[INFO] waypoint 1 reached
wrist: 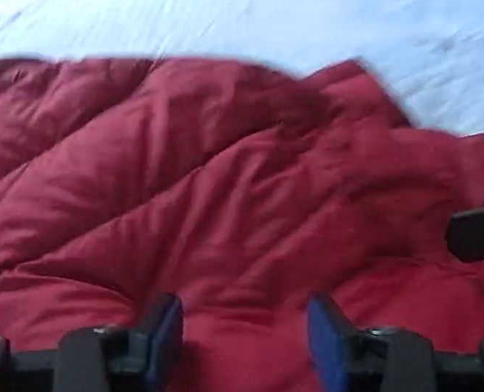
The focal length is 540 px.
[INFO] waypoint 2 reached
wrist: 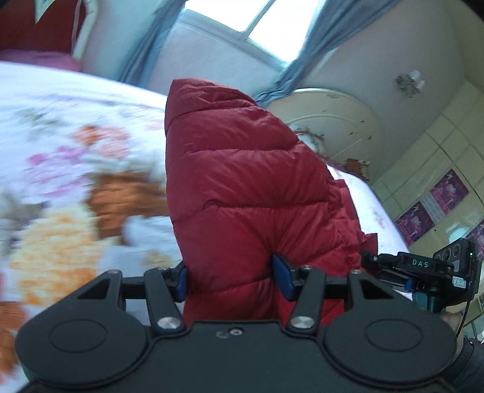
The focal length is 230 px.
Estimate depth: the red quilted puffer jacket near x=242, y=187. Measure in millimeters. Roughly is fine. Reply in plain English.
Roughly 142 millimeters.
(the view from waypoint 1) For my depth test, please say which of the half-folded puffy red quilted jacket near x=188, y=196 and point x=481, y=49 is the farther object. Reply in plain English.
The more distant is point x=481, y=49.
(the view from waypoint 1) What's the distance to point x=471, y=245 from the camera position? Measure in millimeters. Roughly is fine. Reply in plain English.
About 170 millimeters.
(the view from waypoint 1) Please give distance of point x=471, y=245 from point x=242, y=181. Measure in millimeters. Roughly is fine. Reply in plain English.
Roughly 89 millimeters in a straight line.
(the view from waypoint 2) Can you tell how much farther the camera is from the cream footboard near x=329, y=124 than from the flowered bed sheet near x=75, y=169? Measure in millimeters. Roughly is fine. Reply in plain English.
Something like 1437 millimeters.
